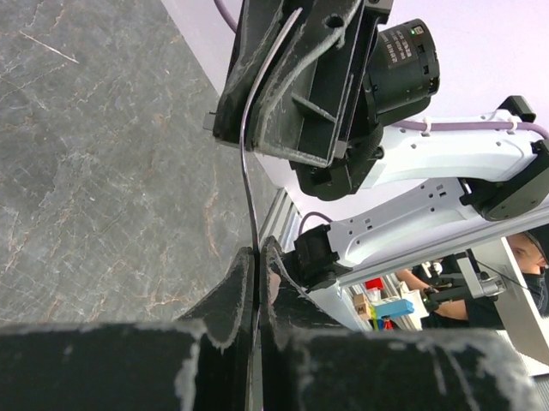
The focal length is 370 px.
closer: the spot at 130,134 or the spot at 128,296: spot at 128,296
measured depth of the spot at 328,306 (m): 0.841
viewer distance to the spot at 486,188 (m): 0.435
line length the spot at 128,296 to the spot at 131,210 (m): 0.105
camera distance difference the spot at 131,210 vs the spot at 117,278 (m): 0.056
